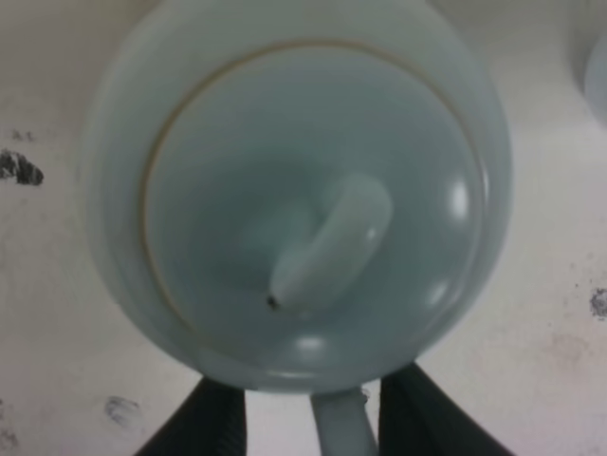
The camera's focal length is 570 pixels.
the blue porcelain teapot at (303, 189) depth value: 7.4cm.
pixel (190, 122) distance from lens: 7.3cm.
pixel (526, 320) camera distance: 17.4cm.
